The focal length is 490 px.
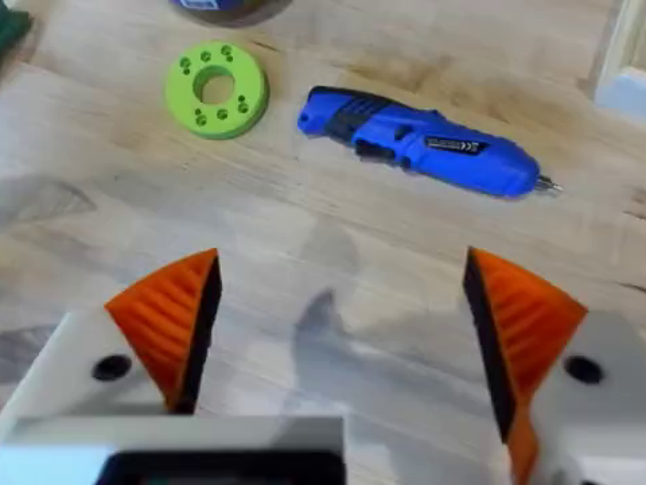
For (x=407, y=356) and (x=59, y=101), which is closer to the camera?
(x=407, y=356)

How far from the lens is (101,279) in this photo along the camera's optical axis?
443 millimetres

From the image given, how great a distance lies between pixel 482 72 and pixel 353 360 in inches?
11.17

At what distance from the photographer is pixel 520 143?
43.2cm

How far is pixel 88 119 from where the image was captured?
0.47 metres

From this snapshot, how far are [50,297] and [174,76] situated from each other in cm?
22.6

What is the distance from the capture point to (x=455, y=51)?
0.45 m

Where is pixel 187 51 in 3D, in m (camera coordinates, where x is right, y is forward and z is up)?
(-0.122, 0.444, 0.172)

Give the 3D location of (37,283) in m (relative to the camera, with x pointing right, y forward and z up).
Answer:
(-0.255, 0.447, -0.037)

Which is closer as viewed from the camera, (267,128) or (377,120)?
(377,120)

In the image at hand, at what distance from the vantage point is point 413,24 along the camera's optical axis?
0.46 meters

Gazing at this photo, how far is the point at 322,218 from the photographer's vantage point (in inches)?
17.16

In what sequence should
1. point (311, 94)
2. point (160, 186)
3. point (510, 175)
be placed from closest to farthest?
point (510, 175) → point (311, 94) → point (160, 186)

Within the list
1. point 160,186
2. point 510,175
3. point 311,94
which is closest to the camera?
point 510,175

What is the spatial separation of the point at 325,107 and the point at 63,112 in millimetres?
251

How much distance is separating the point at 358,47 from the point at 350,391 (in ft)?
1.01

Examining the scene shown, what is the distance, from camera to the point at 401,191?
434 mm

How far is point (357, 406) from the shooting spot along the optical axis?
41.2cm

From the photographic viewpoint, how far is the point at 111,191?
0.45m

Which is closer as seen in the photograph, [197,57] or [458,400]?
[458,400]

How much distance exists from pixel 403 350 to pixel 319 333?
72mm

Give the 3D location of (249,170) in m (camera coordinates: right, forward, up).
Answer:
(-0.066, 0.447, 0.065)

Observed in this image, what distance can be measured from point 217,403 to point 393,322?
0.16 meters
